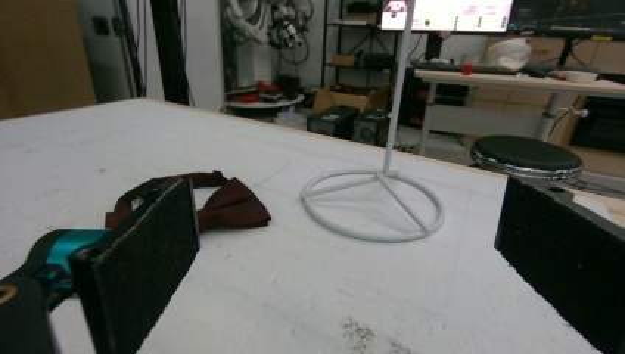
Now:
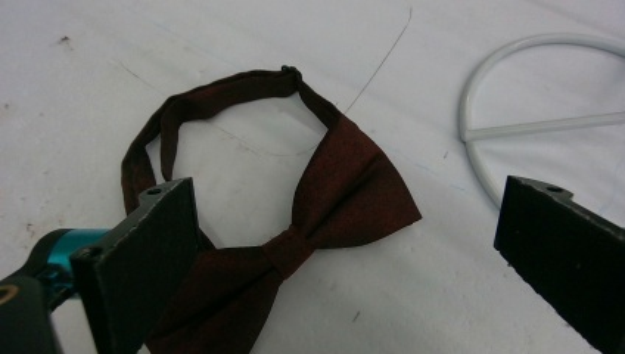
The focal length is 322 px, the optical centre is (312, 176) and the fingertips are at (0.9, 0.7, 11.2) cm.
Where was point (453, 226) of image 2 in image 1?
[291, 227]
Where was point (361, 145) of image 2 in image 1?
[242, 188]
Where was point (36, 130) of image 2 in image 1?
[71, 197]
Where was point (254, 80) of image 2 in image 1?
[198, 176]
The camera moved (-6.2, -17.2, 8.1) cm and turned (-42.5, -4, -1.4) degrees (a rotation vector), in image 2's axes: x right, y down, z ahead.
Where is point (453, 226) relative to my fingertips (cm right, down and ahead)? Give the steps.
Same point in image 1: (291, 227)
Lens distortion: small
Corrected for the turn = (291, 227) rotated by (42.5, 4, 1.4) degrees = (315, -37)
Shift in y = -37 - 226 = -263 px
Pixels from centre = -37 - 176 = -213 px
Depth = (focal length * move down - pixels from centre * move ahead) / shift = (322 * (-17.2) - (-213) * 8.1) / (-263) = (-5538.4 - (-1725.3)) / (-263) = -3813.1 / (-263) = 14.5 cm
Right of the camera = (x - centre x) * depth / focal length = (453 - 312) * 14.5 / 322 = 6.3 cm
Down from the camera = (y - centre y) * depth / focal length = (226 - 176) * 14.5 / 322 = 2.3 cm
From the fingertips = (right, down, depth) - fingertips = (6.3, 2.3, 14.5) - (0.9, 0.7, 11.2) = (5.4, 1.6, 3.3) cm
Is that point where the fingertips would close? no
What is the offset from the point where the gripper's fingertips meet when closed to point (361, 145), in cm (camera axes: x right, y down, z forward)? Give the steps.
Same point in image 1: (242, 188)
Lens distortion: small
Corrected for the turn = (242, 188) rotated by (42.5, 4, 1.4) degrees = (252, -98)
Shift in y = -98 - 145 = -243 px
Pixels from centre = -98 - 176 = -274 px
Depth = (focal length * move down - pixels from centre * move ahead) / shift = (322 * (-17.2) - (-274) * 8.1) / (-243) = (-5538.4 - (-2219.4)) / (-243) = -3319 / (-243) = 13.7 cm
Right of the camera = (x - centre x) * depth / focal length = (361 - 312) * 13.7 / 322 = 2.1 cm
Down from the camera = (y - centre y) * depth / focal length = (145 - 176) * 13.7 / 322 = -1.3 cm
From the fingertips = (right, down, depth) - fingertips = (2.1, -1.3, 13.7) - (0.9, 0.7, 11.2) = (1.2, -2.0, 2.5) cm
Is that point where the fingertips would close? no
